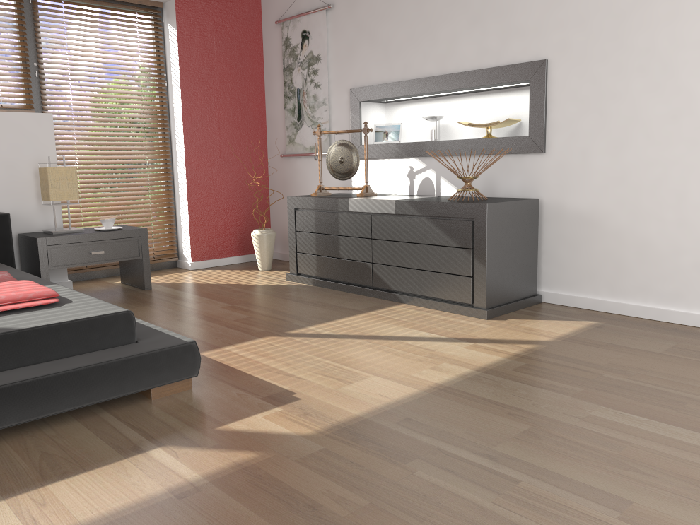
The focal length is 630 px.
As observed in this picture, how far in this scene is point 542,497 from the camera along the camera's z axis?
5.06 feet

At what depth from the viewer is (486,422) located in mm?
1988

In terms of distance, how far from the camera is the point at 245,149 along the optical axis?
534 centimetres

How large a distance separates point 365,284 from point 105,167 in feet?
7.42

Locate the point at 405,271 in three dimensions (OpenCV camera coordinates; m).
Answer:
(0.33, 0.05, 3.69)

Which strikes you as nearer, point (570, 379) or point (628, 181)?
point (570, 379)

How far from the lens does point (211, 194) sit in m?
5.17

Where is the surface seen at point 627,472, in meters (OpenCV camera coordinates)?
(0.73, 0.55, 1.65)

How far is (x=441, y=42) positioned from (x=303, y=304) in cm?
188

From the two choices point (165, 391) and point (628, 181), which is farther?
point (628, 181)

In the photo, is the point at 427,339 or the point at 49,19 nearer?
the point at 427,339

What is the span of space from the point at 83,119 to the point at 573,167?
342cm

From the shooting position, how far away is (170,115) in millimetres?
5070

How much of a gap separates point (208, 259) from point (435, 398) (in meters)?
3.38

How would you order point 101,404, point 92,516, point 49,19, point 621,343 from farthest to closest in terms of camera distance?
1. point 49,19
2. point 621,343
3. point 101,404
4. point 92,516

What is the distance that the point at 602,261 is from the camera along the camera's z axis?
11.1 feet

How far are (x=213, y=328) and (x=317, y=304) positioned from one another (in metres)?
0.72

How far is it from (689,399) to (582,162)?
1.61 metres

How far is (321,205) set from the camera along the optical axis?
13.7 ft

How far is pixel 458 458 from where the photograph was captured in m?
1.75

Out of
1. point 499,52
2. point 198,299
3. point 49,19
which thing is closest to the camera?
point 499,52

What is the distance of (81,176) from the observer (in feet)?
15.2

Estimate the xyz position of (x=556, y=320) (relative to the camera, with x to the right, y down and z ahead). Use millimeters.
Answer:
(1065, 300, 3236)
